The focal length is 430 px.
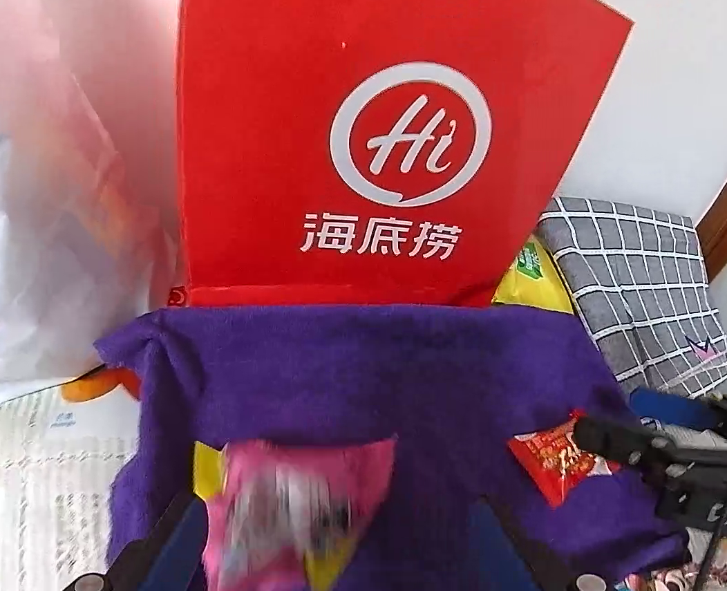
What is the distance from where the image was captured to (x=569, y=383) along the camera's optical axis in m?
0.307

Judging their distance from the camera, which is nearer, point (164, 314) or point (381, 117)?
point (381, 117)

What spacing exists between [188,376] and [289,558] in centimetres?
13.2

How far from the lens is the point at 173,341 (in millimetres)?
226

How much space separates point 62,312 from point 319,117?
0.160 m

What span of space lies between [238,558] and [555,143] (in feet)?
0.876

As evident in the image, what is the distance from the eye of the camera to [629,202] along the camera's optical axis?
0.437 metres

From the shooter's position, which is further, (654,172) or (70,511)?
(654,172)

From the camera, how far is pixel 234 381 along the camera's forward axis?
0.808 ft

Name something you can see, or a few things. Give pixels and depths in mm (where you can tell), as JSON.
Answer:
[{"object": "upright red bag", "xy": [375, 115], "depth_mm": 190}, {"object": "purple cloth", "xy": [347, 378], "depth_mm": 269}, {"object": "pink snack pack", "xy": [292, 516]}, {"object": "grey checked cushion", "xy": [645, 295], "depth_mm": 386}]

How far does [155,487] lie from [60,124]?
17.9 cm

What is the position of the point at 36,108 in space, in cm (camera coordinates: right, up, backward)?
(-13.5, 9.1, -13.0)

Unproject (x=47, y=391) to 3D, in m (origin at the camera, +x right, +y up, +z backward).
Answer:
(-0.201, -0.050, -0.211)

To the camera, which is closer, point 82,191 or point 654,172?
point 82,191

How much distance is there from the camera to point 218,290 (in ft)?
0.804

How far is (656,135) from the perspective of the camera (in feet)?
1.218

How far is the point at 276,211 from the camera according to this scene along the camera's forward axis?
0.218 meters

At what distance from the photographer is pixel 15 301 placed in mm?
153
